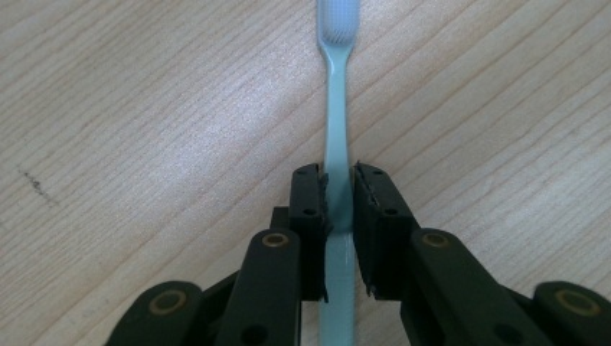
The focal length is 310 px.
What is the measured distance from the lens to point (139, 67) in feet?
0.350

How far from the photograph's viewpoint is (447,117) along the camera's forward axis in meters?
0.107

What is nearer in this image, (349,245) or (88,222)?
(349,245)

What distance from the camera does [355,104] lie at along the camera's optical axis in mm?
107

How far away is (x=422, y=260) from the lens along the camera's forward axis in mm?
66

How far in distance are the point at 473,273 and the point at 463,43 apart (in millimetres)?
78

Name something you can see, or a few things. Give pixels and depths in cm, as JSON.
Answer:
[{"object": "pale green toothbrush", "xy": [335, 101], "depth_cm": 10.6}]

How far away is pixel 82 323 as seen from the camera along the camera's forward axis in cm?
12.2

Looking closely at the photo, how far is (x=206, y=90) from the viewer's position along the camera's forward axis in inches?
4.23

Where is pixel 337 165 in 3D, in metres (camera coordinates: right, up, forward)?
(0.010, 0.002, 0.094)

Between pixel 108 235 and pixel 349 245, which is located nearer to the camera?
pixel 349 245

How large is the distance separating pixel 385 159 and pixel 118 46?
9.9 centimetres

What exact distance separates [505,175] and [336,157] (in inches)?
2.45

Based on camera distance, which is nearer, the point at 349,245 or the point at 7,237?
the point at 349,245

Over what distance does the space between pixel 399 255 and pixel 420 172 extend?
4.3cm

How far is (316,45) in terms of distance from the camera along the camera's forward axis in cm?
10.5

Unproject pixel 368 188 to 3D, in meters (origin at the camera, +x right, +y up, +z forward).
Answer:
(0.016, -0.004, 0.082)

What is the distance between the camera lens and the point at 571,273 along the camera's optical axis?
114 millimetres
